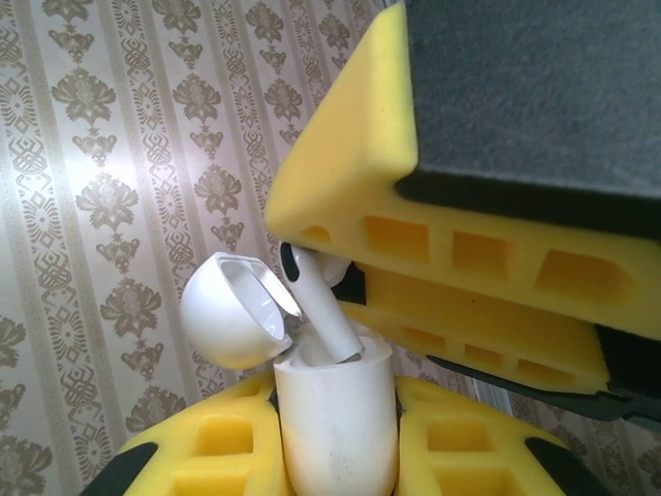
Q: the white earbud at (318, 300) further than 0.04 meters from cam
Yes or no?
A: yes
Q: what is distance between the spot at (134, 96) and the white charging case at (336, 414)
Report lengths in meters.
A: 0.582 meters
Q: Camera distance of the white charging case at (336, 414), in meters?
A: 0.066 meters
